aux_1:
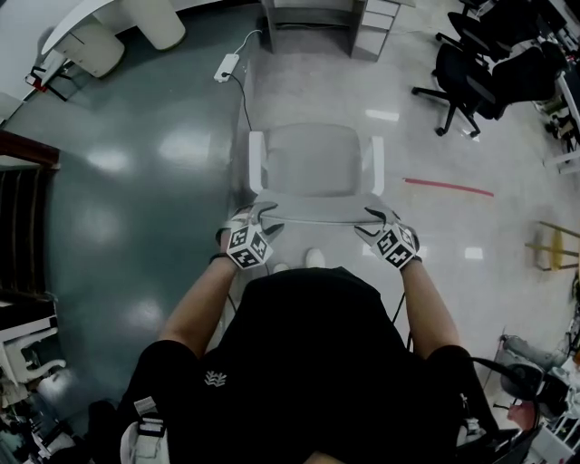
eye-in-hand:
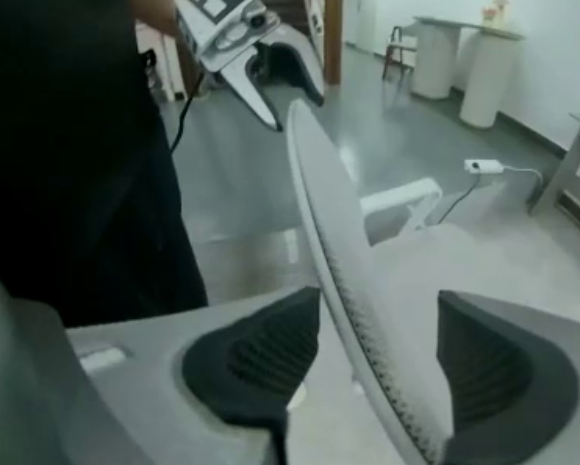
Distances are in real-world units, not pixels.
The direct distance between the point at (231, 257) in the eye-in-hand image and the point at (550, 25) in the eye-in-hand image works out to 245.3 cm.
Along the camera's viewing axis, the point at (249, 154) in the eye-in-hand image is 137.3 cm out.
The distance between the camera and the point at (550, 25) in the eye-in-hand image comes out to 50.9 cm.
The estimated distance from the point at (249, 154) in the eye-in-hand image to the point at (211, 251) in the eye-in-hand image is 63.6 cm.
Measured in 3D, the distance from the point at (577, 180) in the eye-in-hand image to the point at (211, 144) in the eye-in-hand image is 238.9 cm.
